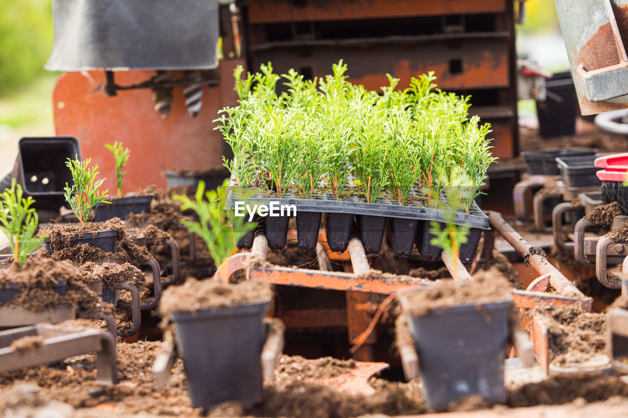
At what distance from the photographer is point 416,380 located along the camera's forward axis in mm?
2402

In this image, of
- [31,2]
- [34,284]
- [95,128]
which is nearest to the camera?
[34,284]

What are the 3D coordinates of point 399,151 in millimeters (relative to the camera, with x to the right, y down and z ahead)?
(444, -300, 3164)

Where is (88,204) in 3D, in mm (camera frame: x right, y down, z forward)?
(-1183, -23, 3174)

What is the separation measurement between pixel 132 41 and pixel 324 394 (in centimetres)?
342

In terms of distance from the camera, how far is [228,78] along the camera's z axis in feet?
18.0

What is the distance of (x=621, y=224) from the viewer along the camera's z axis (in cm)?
313

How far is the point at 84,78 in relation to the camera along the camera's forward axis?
5508 mm

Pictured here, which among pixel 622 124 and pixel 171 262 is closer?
pixel 171 262

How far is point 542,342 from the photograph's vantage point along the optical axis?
7.45 feet

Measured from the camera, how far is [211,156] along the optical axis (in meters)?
5.68

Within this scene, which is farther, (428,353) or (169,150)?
(169,150)

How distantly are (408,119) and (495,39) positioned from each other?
262cm

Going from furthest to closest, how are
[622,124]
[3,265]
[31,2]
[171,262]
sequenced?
[31,2]
[622,124]
[171,262]
[3,265]

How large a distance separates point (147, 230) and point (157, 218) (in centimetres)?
40

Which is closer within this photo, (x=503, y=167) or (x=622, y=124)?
(x=503, y=167)

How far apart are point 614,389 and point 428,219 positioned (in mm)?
1167

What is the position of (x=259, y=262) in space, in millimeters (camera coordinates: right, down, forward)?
(-237, 235, 2645)

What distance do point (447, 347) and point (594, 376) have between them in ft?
2.02

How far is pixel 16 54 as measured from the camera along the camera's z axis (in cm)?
2577

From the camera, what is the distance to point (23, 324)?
7.98ft

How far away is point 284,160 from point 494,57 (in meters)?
3.19

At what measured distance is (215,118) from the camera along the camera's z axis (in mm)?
5598
